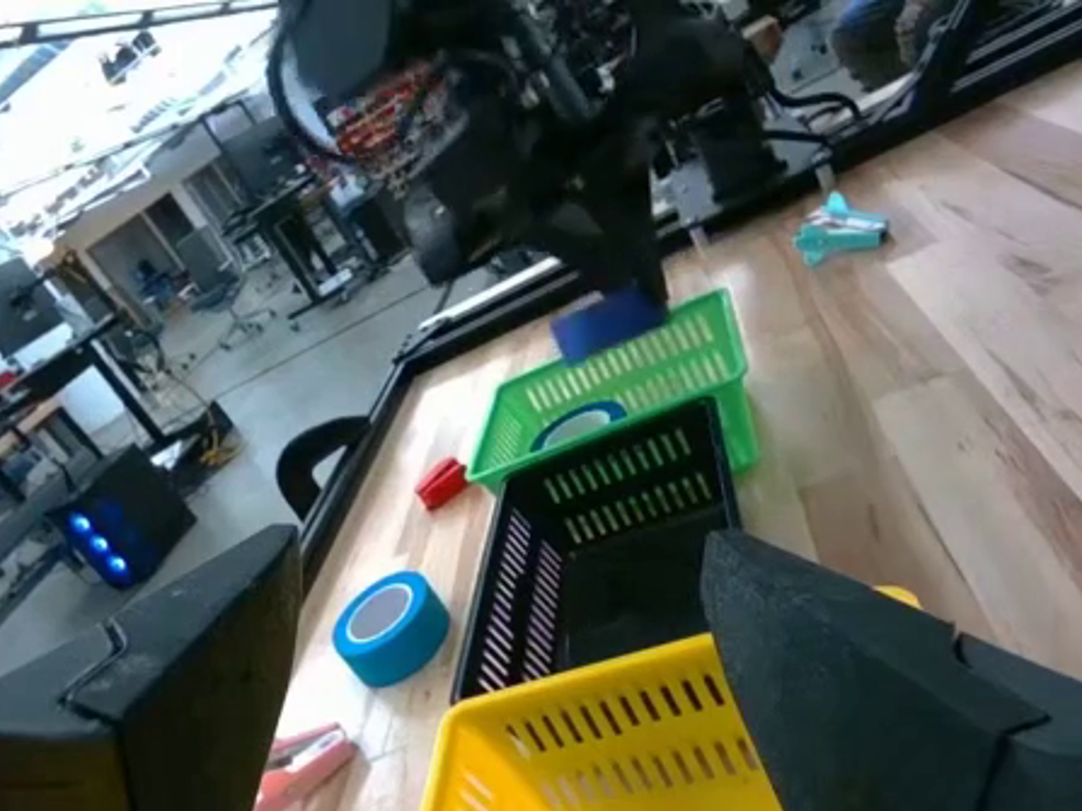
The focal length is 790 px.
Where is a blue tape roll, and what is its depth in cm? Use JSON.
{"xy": [393, 625], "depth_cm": 40.8}
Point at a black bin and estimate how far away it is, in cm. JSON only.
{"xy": [613, 509], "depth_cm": 39.8}
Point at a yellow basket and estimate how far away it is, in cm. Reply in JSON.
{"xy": [596, 771], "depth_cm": 27.1}
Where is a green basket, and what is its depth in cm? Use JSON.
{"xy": [678, 364], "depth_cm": 46.4}
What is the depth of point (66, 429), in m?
3.60
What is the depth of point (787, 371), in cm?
44.9
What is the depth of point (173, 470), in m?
3.93
